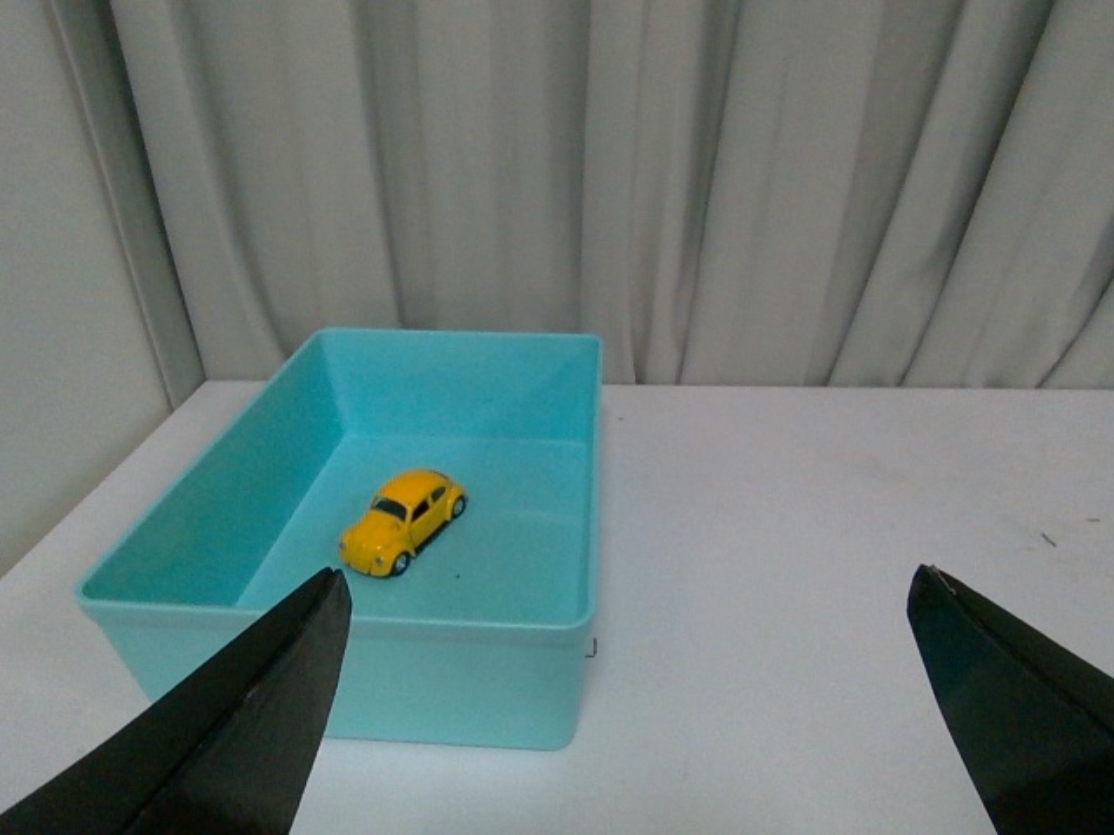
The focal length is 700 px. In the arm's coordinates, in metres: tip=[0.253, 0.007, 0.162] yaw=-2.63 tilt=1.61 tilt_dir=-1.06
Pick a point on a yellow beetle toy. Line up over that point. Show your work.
Yellow beetle toy: pixel (401, 519)
Going straight down, the gripper lands: below the picture
Error right in the picture ≈ -0.105 m
Error up in the picture ≈ 0.294 m
Picture right, in the arm's axes = (cos(yaw), sin(yaw)) = (cos(-2.63), sin(-2.63)) = (-0.872, -0.490)
Picture up, in the arm's axes = (-sin(yaw), cos(yaw)) = (0.490, -0.872)
Move = error right × picture right + error up × picture up = -0.105 × (-0.872, -0.490) + 0.294 × (0.490, -0.872) = (0.236, -0.205) m
Target = tip + move = (0.253, 0.007) + (0.236, -0.205) = (0.489, -0.198) m
Distance to move = √(0.236² + (-0.205)²) = 0.313 m
Already lined up (within 0.02 m)? 0.313 ≥ 0.02, so no
